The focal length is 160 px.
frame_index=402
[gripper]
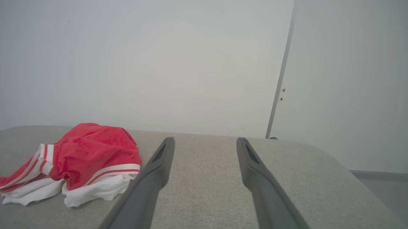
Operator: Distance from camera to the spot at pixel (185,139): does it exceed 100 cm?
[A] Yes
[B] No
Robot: B
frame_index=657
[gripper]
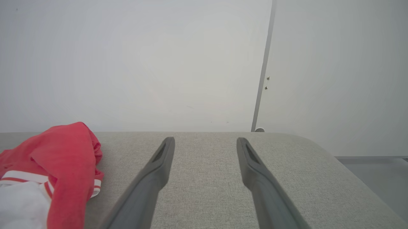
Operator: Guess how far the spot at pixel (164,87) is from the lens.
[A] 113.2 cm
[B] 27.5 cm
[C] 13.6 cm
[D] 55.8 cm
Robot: D
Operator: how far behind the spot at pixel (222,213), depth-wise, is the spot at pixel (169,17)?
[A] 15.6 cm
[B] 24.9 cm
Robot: B
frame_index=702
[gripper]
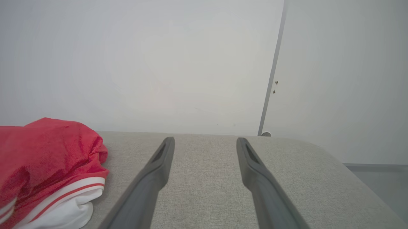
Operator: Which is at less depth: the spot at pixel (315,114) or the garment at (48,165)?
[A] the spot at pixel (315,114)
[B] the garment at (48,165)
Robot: B
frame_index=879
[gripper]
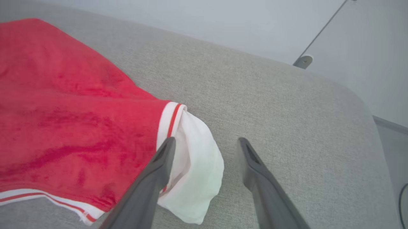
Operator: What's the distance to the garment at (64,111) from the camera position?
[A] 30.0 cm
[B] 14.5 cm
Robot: B
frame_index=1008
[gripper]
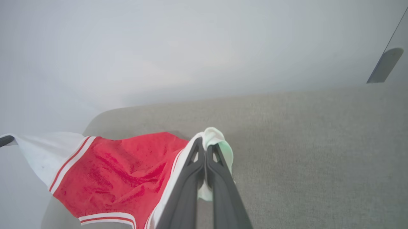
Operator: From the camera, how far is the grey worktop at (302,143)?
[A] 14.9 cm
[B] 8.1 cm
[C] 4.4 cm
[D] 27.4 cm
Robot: D
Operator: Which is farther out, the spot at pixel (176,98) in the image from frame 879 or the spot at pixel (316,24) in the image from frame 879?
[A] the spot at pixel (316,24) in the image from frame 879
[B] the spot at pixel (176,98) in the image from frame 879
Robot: A
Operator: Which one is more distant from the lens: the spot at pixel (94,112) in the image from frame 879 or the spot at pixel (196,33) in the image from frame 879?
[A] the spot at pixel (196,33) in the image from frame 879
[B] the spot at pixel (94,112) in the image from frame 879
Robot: A
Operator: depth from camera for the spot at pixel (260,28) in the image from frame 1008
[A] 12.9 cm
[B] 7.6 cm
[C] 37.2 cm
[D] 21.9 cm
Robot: C
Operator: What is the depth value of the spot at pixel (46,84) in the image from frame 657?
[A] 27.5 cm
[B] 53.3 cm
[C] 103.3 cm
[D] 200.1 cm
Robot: B
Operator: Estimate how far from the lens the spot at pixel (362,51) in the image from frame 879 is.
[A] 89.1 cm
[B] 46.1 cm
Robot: B
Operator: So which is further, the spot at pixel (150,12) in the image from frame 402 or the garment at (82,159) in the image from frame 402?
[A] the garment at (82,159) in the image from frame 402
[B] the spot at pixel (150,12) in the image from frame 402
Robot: B
